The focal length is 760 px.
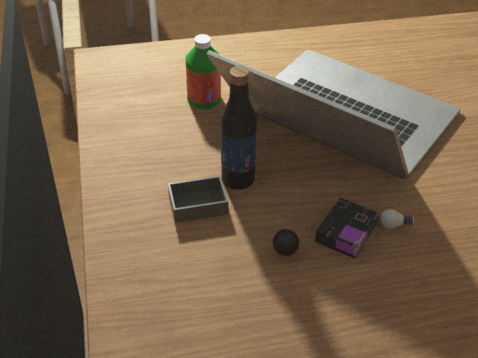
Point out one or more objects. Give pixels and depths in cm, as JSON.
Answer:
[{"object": "bottle", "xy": [238, 133], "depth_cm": 125.4}]

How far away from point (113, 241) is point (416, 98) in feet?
2.21

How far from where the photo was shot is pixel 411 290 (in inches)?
46.54

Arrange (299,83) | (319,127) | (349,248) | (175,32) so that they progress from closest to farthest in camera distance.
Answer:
(349,248) → (319,127) → (299,83) → (175,32)

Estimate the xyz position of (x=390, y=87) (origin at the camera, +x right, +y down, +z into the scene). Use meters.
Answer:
(0.305, -0.185, 1.542)

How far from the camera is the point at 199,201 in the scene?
131.4 cm

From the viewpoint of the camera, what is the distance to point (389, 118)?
147.1 centimetres

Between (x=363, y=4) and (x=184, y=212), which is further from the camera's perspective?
(x=363, y=4)

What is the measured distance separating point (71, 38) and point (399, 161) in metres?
1.62

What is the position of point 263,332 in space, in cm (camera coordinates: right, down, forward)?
(3.6, 22.6, 112.3)

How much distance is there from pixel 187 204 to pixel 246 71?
258 mm

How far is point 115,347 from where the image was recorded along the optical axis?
110.2cm

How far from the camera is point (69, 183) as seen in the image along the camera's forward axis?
2.69 meters

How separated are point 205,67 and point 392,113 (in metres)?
0.37

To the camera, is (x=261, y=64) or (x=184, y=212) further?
(x=261, y=64)

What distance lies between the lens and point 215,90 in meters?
1.49

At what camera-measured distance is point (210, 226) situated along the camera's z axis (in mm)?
1277

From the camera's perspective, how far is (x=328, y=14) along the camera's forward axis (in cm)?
352.5
